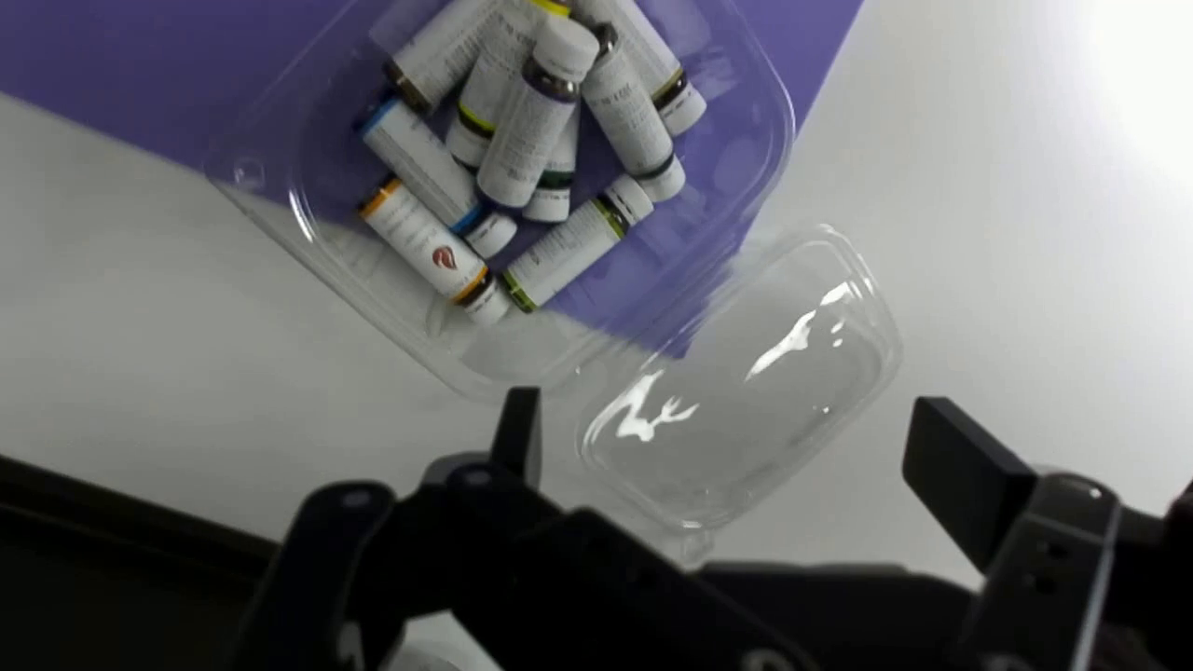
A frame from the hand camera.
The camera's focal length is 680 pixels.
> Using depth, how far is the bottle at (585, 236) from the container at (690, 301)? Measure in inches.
around 3.0 inches
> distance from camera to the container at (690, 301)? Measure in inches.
around 14.1 inches
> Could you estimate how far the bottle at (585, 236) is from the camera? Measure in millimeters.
around 312 millimeters
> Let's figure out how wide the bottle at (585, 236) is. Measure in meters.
around 0.023 meters
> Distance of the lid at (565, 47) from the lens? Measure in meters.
around 0.246 meters
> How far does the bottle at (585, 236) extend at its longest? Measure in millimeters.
around 78 millimeters
